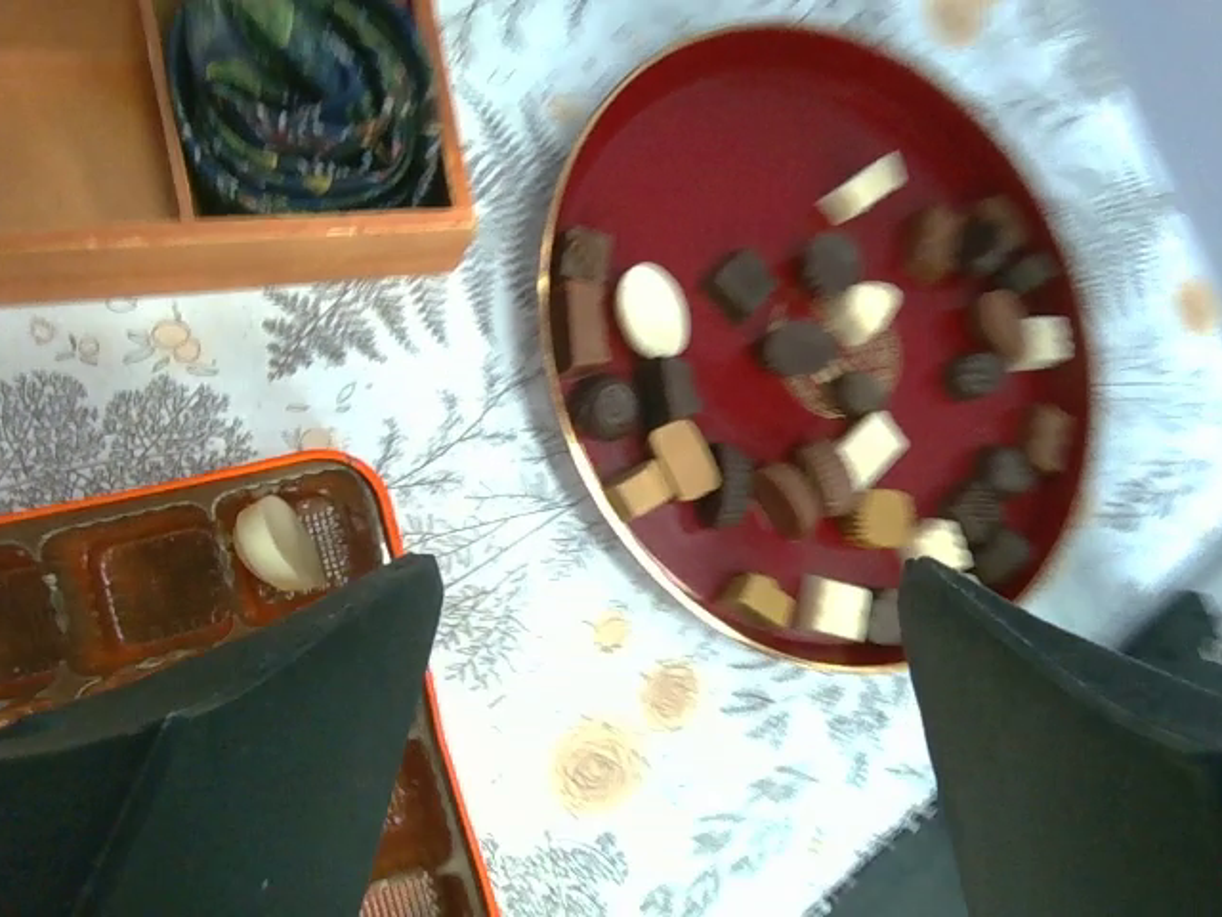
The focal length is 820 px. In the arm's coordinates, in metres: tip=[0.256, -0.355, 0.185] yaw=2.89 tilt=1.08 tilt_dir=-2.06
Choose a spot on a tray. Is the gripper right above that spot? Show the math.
Tray: pixel (18, 625)
Going straight down, the gripper lands at: (475, 582)
Gap right in the picture ≈ -0.141 m
Gap up in the picture ≈ -0.015 m
Picture right, in the arm's axes = (cos(yaw), sin(yaw)) = (cos(2.89), sin(2.89)) = (-0.969, 0.249)
Picture up, in the arm's axes = (-sin(yaw), cos(yaw)) = (-0.249, -0.969)
Move = gap right * picture right + gap up * picture up = -0.141 * (-0.969, 0.249) + (-0.015) * (-0.249, -0.969) = (0.140, -0.021) m
Target = tip + move = (0.256, -0.355) + (0.140, -0.021) = (0.396, -0.376) m
Distance to move = sqrt(0.140^2 + (-0.021)^2) = 0.142 m
Lined up (within 0.02 m)? 0.142 >= 0.02, so no
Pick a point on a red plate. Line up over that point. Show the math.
Red plate: pixel (764, 109)
Going straight down, the gripper lands at: (475, 582)
Gap right in the picture ≈ 0.129 m
Gap up in the picture ≈ 0.230 m
Picture right, in the arm's axes = (cos(yaw), sin(yaw)) = (cos(2.89), sin(2.89)) = (-0.969, 0.249)
Picture up, in the arm's axes = (-sin(yaw), cos(yaw)) = (-0.249, -0.969)
Move = gap right * picture right + gap up * picture up = 0.129 * (-0.969, 0.249) + 0.230 * (-0.249, -0.969) = (-0.182, -0.191) m
Target = tip + move = (0.256, -0.355) + (-0.182, -0.191) = (0.074, -0.546) m
Distance to move = sqrt((-0.182)^2 + (-0.191)^2) = 0.264 m
Lined up before the move (within 0.02 m)? 0.264 >= 0.02, so no
